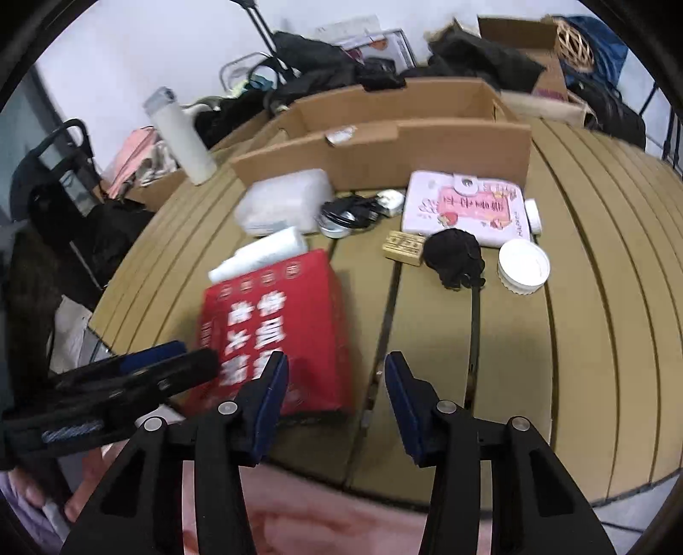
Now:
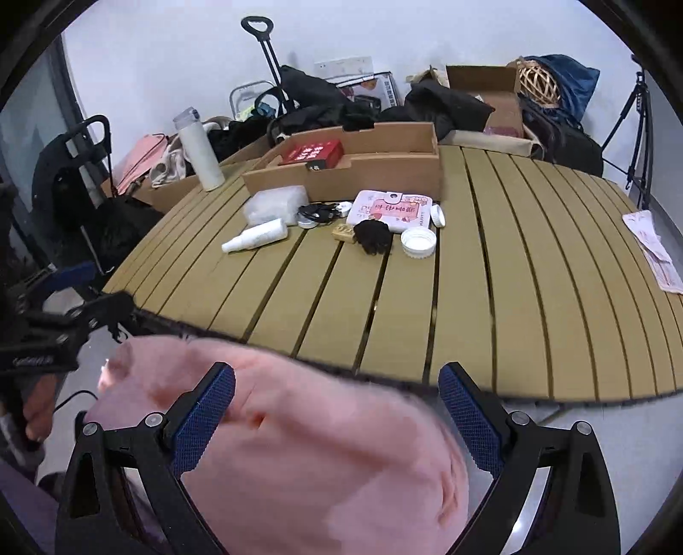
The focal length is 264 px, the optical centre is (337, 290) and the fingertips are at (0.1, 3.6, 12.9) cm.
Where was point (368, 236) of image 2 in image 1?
[451, 262]
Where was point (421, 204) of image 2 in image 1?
[509, 198]
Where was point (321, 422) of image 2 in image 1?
out of view
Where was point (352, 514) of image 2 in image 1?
out of view
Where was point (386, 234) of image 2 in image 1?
[477, 256]
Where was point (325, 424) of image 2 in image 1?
out of view
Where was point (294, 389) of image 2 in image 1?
out of view
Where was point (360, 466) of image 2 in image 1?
out of view
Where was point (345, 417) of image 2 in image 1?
out of view
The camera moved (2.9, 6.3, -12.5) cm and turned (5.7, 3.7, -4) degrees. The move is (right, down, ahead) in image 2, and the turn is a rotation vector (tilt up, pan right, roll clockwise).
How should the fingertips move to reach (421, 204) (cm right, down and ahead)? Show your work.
Same point in image 1: (509, 198)
Lens distortion: too large to triangulate
Depth by eye ≈ 32.1 cm
Right of the camera ≈ 11.0 cm
Down from the camera ≈ -11.2 cm
Offset = (right, down, depth) - fingertips = (11.0, -11.2, 32.1) - (0.1, 3.6, 12.9) = (10.9, -14.8, 19.2) cm
Between the fingers? no
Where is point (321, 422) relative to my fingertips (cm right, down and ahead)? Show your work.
Same point in image 1: out of view, so can't triangulate
Depth by eye ≈ 14.6 cm
Right of the camera ≈ -1.0 cm
Down from the camera ≈ 8.1 cm
Offset = (right, down, depth) - fingertips = (-1.0, 8.1, 14.6) - (0.1, 3.6, 12.9) = (-1.1, 4.5, 1.7) cm
Between the fingers? no
